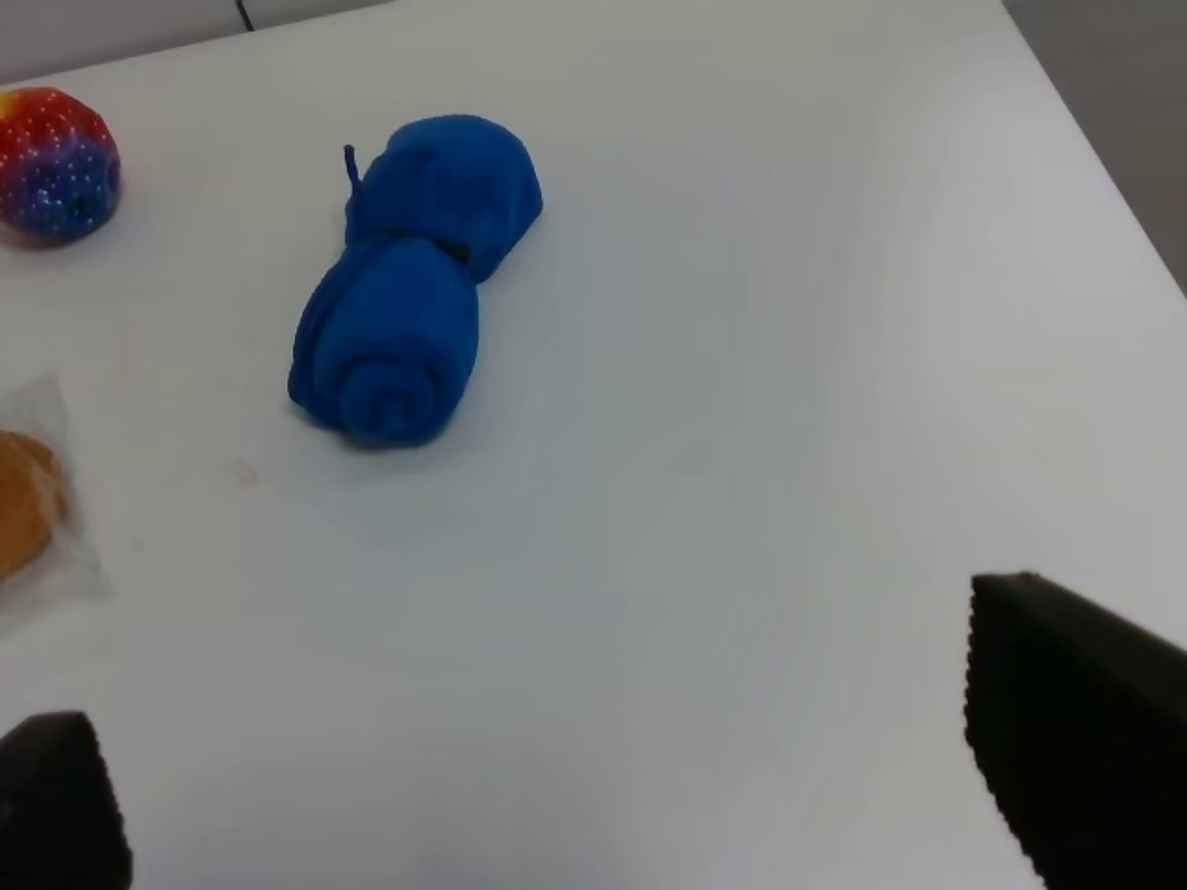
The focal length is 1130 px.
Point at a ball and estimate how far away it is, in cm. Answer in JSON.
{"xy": [60, 156], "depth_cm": 53.3}
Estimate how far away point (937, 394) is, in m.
0.48
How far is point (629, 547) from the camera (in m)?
0.44
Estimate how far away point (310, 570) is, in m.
0.44
